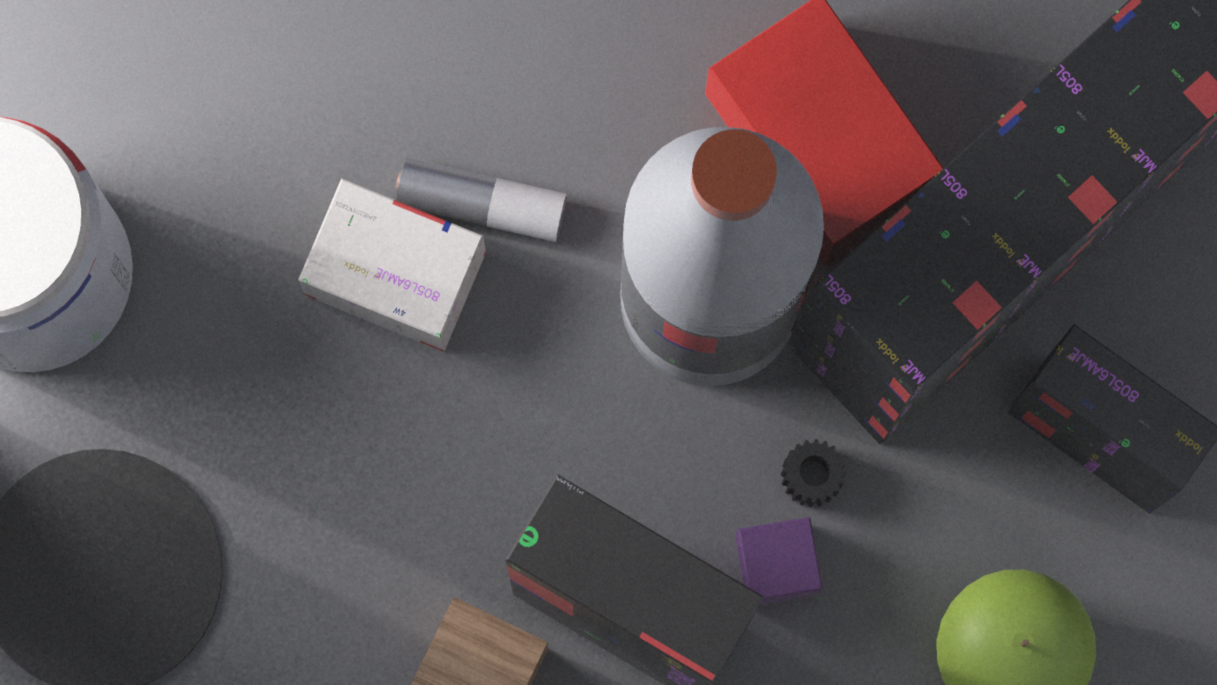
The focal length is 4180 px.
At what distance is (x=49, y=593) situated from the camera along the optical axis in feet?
5.750

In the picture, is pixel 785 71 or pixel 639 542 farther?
pixel 785 71

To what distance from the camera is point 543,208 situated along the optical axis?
5.771 ft

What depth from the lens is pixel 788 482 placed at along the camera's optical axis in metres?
1.748

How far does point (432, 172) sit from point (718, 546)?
19.8cm

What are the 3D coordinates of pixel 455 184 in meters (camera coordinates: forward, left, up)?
(1.760, 0.065, 0.066)

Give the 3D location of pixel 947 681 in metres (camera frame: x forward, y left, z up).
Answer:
(1.718, -0.139, -0.139)

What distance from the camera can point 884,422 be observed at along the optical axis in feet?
5.604

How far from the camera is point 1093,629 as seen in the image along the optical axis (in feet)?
5.763

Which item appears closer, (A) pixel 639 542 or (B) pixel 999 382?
(A) pixel 639 542

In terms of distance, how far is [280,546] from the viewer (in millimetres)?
1760

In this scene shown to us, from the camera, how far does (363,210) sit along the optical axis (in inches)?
68.30

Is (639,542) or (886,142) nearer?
(639,542)

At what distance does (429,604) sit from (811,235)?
0.911 ft

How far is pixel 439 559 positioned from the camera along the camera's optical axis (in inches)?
69.26

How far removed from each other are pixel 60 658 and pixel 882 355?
390mm

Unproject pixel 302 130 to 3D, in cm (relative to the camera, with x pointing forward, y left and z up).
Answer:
(178.4, 13.1, 9.0)

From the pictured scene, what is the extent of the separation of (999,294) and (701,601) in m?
0.163

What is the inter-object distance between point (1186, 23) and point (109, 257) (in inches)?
17.32

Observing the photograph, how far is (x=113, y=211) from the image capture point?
174.1 centimetres

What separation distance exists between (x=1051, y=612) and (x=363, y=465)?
0.296m
